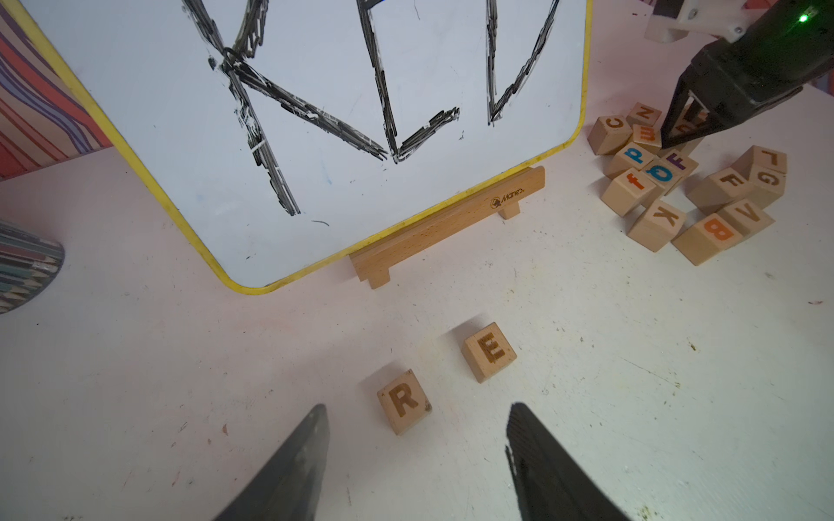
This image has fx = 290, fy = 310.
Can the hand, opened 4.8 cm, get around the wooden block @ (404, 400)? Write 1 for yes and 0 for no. 1
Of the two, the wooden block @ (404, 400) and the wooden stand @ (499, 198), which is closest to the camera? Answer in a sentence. It's the wooden block.
